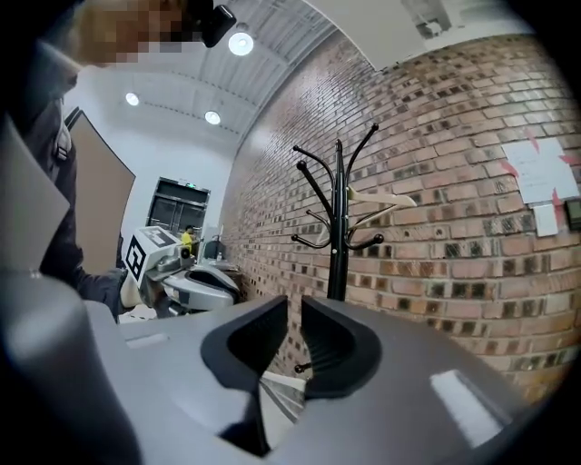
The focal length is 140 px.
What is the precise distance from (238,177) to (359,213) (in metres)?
3.319

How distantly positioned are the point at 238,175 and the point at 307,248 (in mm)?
3210

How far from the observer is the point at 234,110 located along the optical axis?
374.2cm

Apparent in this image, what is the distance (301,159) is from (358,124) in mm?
512

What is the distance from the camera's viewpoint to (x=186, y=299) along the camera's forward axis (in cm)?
14.0

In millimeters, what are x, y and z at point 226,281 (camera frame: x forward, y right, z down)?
(198, -106, 83)

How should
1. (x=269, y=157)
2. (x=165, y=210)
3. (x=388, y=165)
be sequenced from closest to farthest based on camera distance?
1. (x=388, y=165)
2. (x=269, y=157)
3. (x=165, y=210)

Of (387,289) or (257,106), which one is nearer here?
(387,289)

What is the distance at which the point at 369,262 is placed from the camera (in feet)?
1.672

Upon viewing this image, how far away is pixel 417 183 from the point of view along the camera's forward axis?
0.398 meters

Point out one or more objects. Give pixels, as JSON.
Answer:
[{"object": "cream clothes hanger", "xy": [382, 196]}]

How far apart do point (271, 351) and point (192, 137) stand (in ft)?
20.869

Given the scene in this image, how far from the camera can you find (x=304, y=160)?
1019mm

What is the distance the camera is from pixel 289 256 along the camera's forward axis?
938 millimetres

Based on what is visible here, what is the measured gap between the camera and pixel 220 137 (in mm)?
4478

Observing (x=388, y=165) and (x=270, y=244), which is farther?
(x=270, y=244)

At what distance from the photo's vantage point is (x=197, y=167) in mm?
4096

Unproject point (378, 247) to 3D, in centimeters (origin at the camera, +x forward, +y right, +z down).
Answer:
(49.3, 33.7, 7.0)
